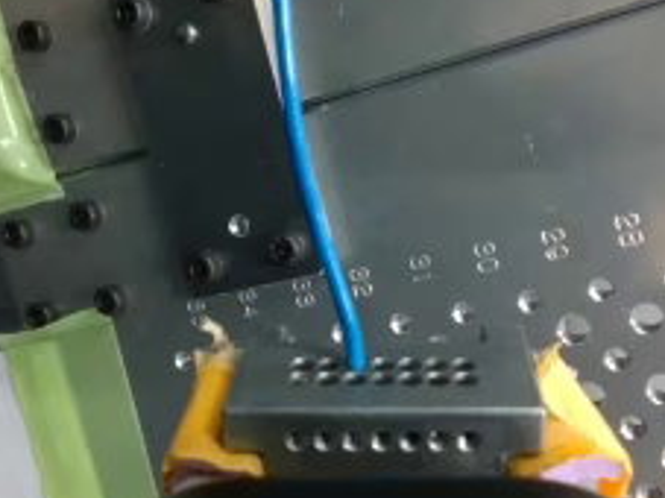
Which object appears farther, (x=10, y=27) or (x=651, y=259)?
(x=10, y=27)

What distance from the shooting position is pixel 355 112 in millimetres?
259

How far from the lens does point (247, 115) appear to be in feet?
0.879

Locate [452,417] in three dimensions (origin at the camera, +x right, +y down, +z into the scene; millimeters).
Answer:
(15, 21, 109)

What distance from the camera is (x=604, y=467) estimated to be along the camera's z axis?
0.113 meters

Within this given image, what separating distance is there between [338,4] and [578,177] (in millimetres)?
84

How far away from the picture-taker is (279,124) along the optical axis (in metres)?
0.264

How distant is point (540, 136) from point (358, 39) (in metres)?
0.059

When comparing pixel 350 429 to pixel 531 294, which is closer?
pixel 350 429

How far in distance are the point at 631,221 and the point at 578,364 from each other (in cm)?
4.3

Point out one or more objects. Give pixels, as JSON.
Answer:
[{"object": "blue cable", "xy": [297, 106]}]

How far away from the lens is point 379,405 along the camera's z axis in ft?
0.366

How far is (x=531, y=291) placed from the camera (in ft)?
0.815

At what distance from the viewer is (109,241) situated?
301mm

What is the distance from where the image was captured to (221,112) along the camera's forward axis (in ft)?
0.890

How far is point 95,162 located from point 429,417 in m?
0.216

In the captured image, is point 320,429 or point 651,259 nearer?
point 320,429

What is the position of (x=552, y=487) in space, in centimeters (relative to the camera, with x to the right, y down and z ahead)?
(2.1, 2.3, 8.3)
